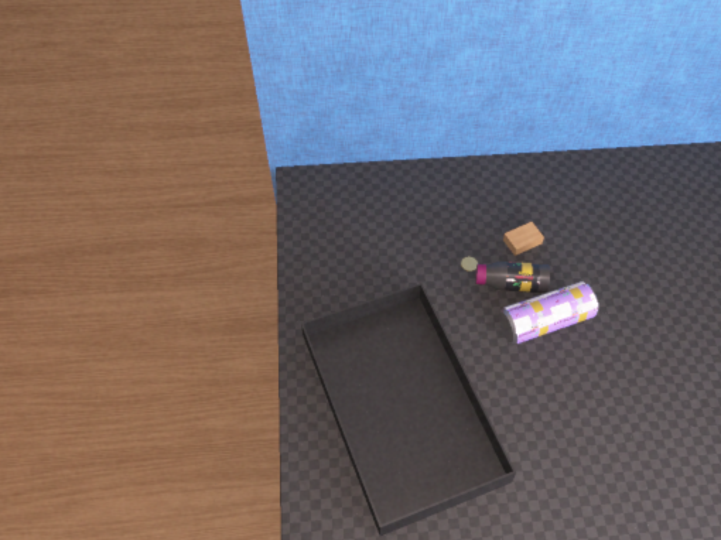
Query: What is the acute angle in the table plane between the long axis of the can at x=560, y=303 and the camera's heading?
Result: 72°.
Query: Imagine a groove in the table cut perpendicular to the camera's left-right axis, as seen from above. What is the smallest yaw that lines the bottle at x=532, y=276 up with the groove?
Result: 83°.
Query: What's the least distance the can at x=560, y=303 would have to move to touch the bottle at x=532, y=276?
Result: 1cm.
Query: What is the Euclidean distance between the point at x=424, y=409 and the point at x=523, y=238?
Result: 32cm.
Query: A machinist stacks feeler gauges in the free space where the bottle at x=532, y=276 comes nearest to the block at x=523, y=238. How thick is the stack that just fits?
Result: 3cm.
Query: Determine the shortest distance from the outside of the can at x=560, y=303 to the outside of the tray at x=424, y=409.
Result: 8cm.
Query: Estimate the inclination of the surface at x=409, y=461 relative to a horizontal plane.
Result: 0°.
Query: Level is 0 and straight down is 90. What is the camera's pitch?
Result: 56°.
